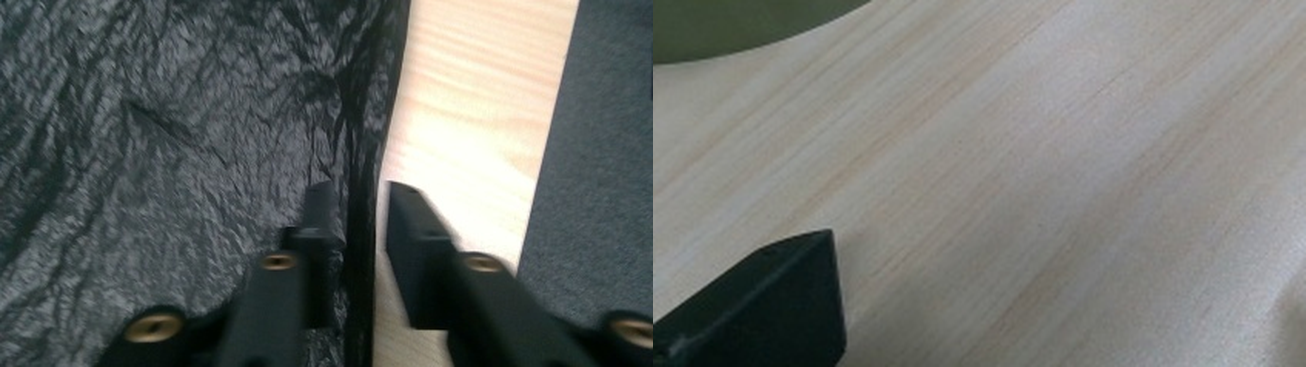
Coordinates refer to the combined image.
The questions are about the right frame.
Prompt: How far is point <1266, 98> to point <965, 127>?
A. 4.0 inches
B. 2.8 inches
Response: B.

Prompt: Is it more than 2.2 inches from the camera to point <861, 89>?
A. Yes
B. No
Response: A.

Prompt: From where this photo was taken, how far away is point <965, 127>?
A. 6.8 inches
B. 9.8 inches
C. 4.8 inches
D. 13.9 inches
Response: C.

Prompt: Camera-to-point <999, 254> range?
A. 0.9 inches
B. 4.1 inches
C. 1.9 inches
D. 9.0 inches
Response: B.

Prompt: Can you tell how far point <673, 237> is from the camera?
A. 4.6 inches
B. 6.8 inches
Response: A.

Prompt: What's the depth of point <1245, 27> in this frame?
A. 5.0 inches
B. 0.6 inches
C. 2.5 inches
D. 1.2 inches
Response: A.

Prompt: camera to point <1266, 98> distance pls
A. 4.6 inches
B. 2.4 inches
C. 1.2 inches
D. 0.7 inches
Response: A.

